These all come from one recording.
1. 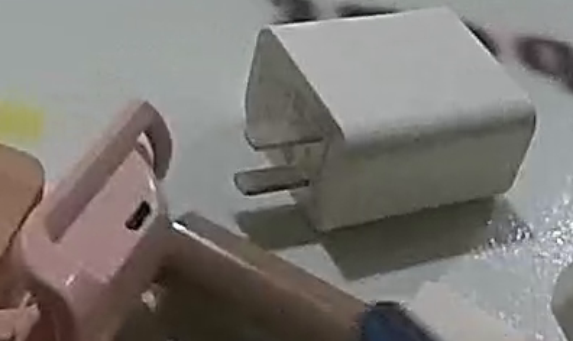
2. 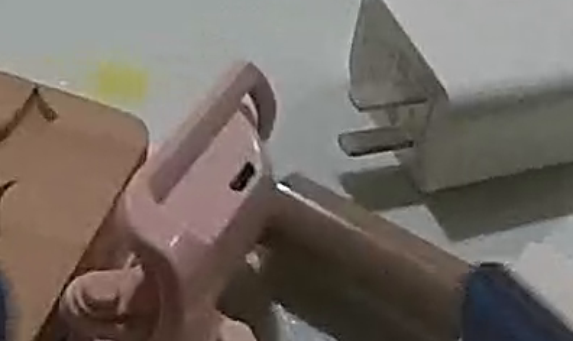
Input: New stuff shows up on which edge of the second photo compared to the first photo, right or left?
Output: left
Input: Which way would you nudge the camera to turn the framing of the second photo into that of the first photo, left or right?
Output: right
